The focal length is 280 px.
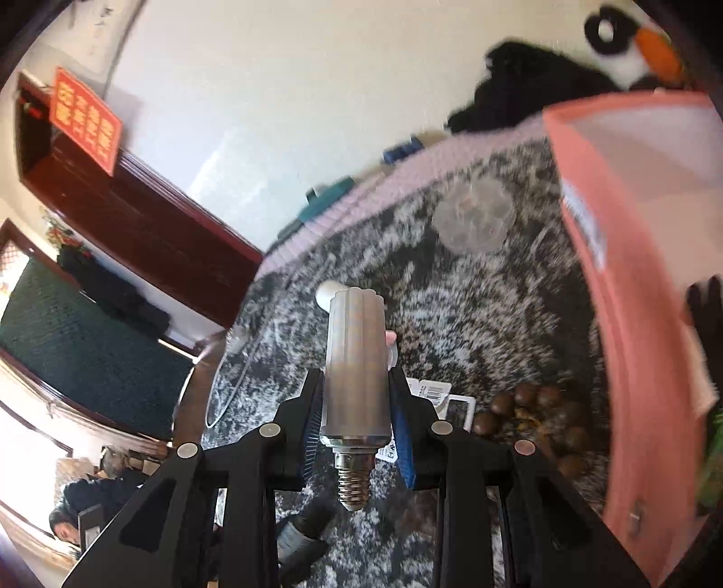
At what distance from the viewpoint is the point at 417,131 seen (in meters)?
0.523

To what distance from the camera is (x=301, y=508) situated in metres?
0.257

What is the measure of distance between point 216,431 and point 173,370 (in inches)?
79.03

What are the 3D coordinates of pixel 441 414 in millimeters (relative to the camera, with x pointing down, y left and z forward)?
(90, -73, 213)

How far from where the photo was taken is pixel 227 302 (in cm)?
164.3

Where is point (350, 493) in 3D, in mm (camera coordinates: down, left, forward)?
(77, 2, 97)

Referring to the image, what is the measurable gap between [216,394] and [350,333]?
0.555 meters

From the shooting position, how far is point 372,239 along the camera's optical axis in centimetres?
42.9

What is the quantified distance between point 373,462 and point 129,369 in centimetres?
239.1

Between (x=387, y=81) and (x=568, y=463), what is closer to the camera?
(x=568, y=463)

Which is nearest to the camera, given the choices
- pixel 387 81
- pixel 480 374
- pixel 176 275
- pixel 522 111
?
pixel 480 374

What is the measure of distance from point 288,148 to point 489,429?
0.711 meters

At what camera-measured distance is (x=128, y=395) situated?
1.573 m

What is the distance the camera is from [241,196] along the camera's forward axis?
767mm

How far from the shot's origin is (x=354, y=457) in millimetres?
99

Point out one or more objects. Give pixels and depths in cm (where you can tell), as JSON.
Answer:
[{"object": "pink box", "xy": [632, 317]}, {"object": "white LED corn bulb", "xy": [357, 362], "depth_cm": 11.5}, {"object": "plush toy", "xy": [541, 82]}, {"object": "bottle", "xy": [300, 538]}]

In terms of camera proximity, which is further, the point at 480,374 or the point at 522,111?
the point at 522,111

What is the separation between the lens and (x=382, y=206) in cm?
46.0
